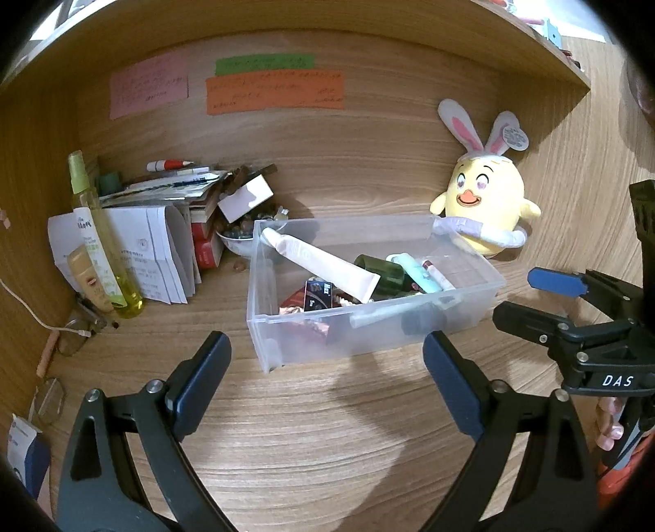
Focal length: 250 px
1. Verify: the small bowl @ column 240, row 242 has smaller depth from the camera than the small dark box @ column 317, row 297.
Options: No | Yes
No
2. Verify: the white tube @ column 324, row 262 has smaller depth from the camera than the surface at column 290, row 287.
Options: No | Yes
Yes
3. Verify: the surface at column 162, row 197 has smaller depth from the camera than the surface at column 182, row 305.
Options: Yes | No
Yes
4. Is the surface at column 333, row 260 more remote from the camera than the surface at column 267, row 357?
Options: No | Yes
Yes
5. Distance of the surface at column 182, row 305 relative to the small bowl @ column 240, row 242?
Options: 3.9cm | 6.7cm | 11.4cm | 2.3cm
11.4cm
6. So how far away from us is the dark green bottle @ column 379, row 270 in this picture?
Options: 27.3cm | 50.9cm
27.3cm
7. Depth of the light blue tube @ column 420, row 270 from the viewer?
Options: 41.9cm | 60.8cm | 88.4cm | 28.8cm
28.8cm
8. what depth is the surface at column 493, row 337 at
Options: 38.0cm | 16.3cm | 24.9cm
24.9cm
